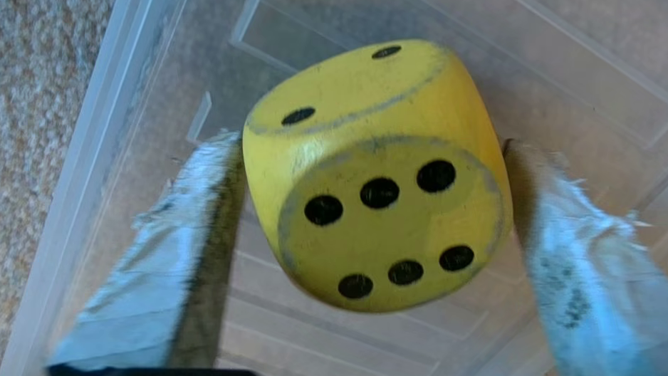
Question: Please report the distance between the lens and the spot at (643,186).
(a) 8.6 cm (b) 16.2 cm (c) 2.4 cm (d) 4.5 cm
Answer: (b) 16.2 cm

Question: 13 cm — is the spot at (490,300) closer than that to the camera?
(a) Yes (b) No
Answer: (b) No

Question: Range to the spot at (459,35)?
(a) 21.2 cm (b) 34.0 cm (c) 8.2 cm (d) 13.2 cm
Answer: (d) 13.2 cm

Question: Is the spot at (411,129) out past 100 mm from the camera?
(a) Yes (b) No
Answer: (b) No

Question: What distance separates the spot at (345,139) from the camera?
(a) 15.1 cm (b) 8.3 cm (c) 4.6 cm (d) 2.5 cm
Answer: (b) 8.3 cm

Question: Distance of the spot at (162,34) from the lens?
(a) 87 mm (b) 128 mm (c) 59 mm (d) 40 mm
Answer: (b) 128 mm

